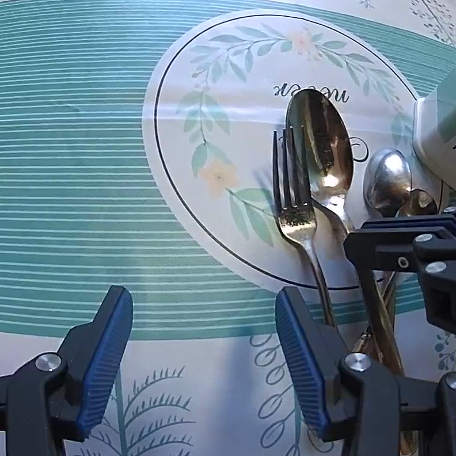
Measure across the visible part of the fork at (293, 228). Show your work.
True span: about 1.9 cm
Endpoints: (279, 231), (316, 225)
Apparent span = sqrt((316 - 279)^2 + (231 - 225)^2) = 37 px
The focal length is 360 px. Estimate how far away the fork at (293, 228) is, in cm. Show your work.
Depth = focal length * true span / apparent span = 360 * 1.9 / 37 = 18.5 cm
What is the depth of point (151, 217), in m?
0.17
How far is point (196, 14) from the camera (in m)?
0.23
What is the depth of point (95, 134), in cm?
18.8
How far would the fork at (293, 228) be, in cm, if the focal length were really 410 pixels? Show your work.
Depth = focal length * true span / apparent span = 410 * 1.9 / 37 = 21.1 cm
